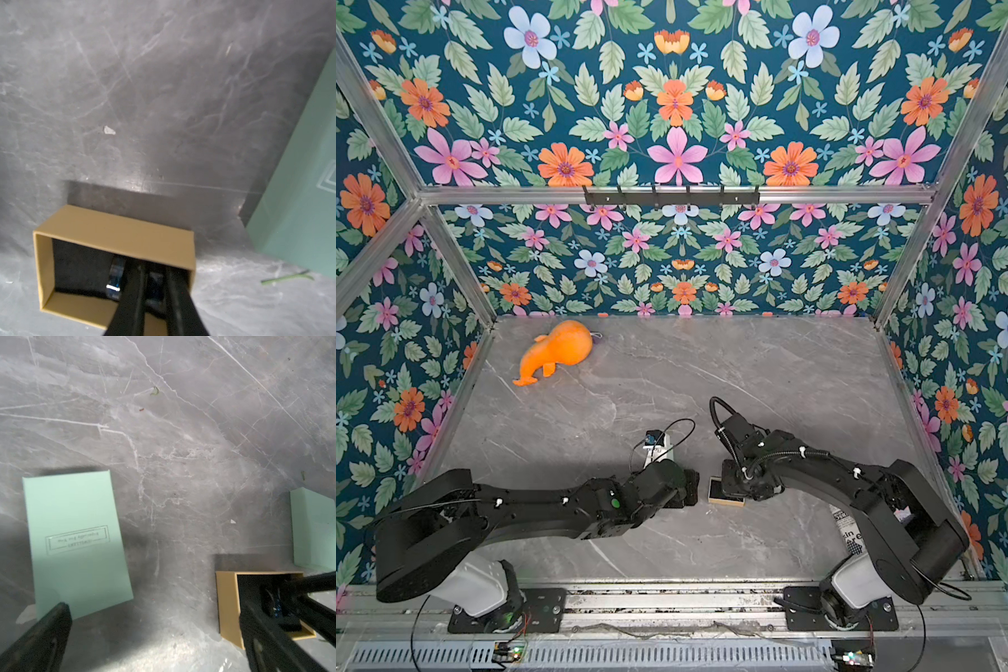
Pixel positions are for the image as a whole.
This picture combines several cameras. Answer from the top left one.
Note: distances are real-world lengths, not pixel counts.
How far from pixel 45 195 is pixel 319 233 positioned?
0.14 metres

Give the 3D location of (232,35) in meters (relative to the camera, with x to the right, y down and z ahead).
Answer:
(0.025, -0.049, 0.077)

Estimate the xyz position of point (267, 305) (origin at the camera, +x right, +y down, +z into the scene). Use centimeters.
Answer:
(5.5, 7.2, 11.4)

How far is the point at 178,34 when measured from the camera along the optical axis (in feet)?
0.26

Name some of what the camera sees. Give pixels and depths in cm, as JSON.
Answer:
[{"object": "open tan box", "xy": [114, 223], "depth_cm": 10.0}]

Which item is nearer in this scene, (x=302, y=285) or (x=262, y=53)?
(x=262, y=53)

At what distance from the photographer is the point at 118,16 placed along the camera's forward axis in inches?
3.05

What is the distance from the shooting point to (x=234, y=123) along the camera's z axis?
0.09 meters

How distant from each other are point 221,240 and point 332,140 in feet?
0.21

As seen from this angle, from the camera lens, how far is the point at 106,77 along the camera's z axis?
8.5 centimetres

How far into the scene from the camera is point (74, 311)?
0.357 feet

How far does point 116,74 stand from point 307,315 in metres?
0.15

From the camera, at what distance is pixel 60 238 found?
87 millimetres

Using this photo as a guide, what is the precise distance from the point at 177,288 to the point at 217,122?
68mm

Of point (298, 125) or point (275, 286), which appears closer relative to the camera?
point (298, 125)

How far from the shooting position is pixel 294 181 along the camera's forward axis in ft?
0.26

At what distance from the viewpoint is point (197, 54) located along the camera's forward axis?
80 millimetres
